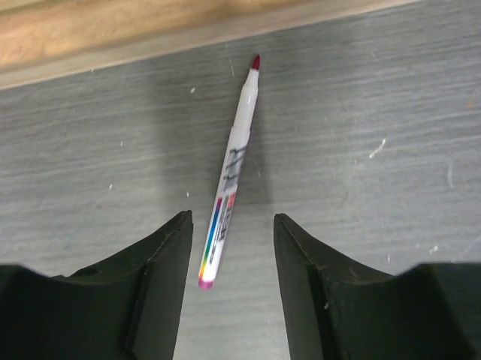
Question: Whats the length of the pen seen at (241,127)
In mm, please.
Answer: Best guess, 134 millimetres.

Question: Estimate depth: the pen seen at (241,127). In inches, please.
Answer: Close to 5.9 inches.

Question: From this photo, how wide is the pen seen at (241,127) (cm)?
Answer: Around 1.0 centimetres, I'd say.

